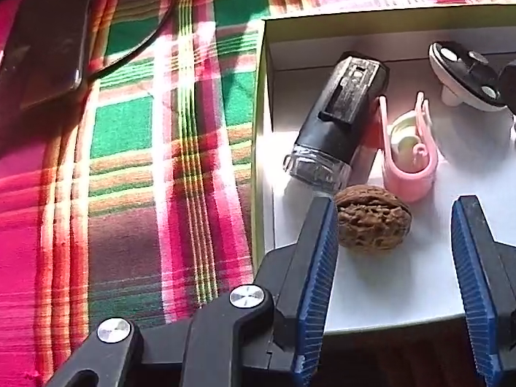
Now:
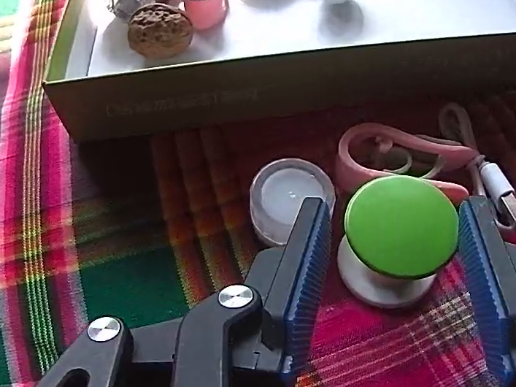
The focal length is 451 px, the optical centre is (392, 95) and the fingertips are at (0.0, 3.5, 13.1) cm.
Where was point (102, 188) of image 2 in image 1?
out of view
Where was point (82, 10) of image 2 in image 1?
[258, 172]
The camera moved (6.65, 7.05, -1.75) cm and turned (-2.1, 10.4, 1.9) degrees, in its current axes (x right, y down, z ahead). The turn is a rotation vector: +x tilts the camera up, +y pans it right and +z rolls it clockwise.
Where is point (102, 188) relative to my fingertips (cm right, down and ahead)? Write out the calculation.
In image 1: out of view, so can't triangulate
Estimated depth ~ 14.1 cm
Right of the camera ~ -10.9 cm
Down from the camera ~ 3.5 cm
Offset = (right, down, depth) - fingertips = (-10.9, 3.5, 14.1) - (0.0, 3.5, 13.1) = (-10.9, 0.0, 1.0) cm
Between the fingers? no
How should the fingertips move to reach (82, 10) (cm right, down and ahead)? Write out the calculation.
In image 1: (258, 172)
Lens distortion: too large to triangulate
Estimated depth ~ 17.0 cm
Right of the camera ~ -14.3 cm
Down from the camera ~ -3.9 cm
Offset = (right, down, depth) - fingertips = (-14.3, -3.9, 17.0) - (0.0, 3.5, 13.1) = (-14.3, -7.4, 3.9) cm
Between the fingers? no
